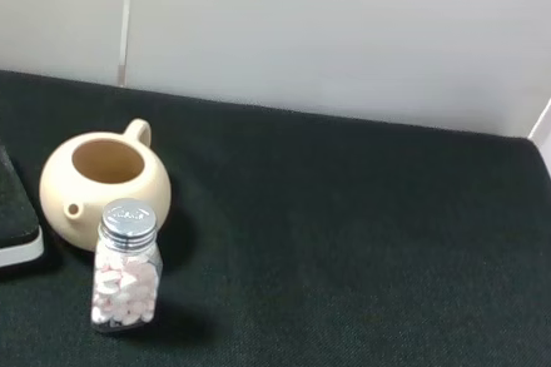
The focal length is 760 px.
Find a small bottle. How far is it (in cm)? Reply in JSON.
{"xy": [128, 263], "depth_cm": 43.5}
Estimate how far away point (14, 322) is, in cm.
47.0
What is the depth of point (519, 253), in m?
0.598
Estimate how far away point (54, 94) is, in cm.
63.1
